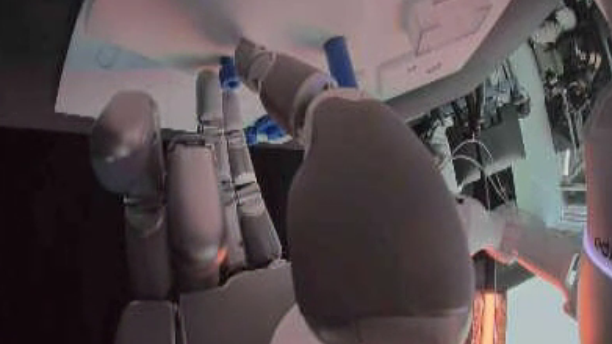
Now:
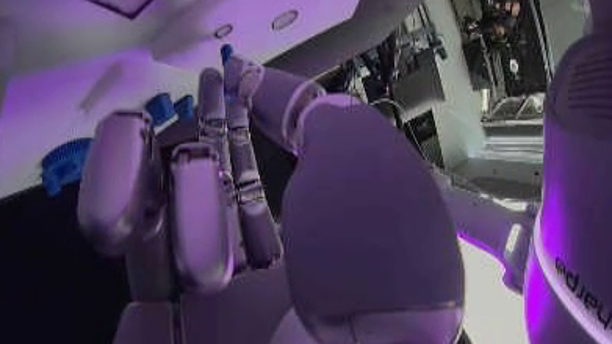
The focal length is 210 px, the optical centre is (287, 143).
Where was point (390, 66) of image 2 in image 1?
[476, 115]
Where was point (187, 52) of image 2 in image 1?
[389, 75]
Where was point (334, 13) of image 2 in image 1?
[452, 67]
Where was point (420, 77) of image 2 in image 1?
[502, 131]
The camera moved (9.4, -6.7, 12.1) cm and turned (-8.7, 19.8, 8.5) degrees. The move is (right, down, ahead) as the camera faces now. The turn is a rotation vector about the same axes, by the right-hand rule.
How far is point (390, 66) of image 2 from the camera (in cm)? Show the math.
Same point in image 1: (476, 115)
Lens distortion: too large to triangulate
Depth ≈ 65.5 cm
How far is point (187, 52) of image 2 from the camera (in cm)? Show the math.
Same point in image 1: (389, 75)
Lens distortion: too large to triangulate
Depth ≈ 12.6 cm
